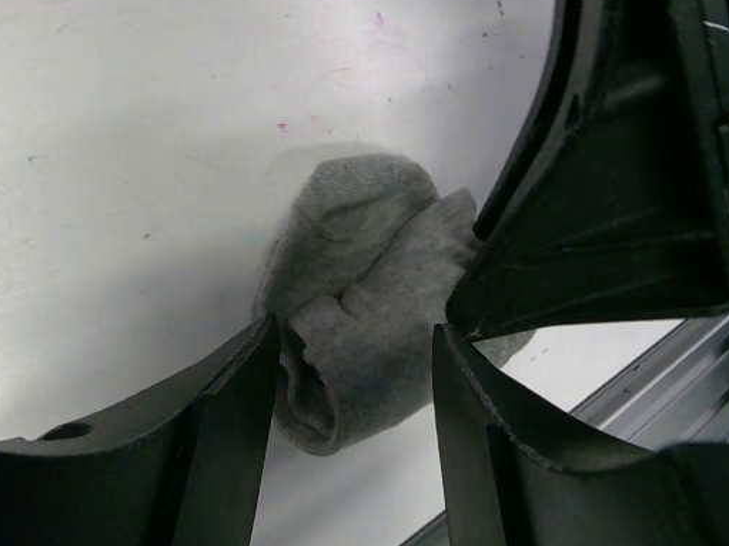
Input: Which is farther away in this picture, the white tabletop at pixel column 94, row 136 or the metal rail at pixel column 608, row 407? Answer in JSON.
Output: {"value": "metal rail"}
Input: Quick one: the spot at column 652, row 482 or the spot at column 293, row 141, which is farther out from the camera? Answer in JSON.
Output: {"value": "spot at column 293, row 141"}
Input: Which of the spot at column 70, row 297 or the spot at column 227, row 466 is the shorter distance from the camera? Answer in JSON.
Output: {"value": "spot at column 227, row 466"}
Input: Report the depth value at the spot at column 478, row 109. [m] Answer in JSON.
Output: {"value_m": 0.225}
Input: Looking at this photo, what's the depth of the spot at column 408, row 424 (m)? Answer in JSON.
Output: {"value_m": 0.208}
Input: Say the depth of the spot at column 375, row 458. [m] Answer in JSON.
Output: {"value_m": 0.202}
